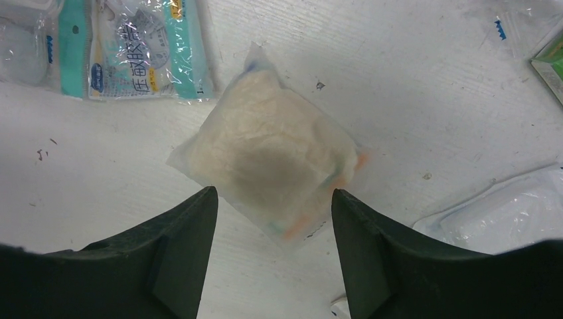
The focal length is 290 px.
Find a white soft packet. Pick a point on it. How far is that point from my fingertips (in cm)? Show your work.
Where the fingertips would meet: pixel (273, 194), depth ≈ 14.9 cm
White soft packet: pixel (270, 151), depth ≈ 17.0 cm
Forward = object depth - fingertip depth = 17.0 - 14.9 = 2.1 cm
Right of the fingertips ≈ -0.2 cm
Down from the fingertips ≈ -2.3 cm
Total distance = √(forward² + right² + down²) = √(2.1² + (-0.2)² + (-2.3)²) = 3.1 cm
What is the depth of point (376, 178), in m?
0.193
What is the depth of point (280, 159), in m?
0.172
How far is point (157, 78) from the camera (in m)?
0.166
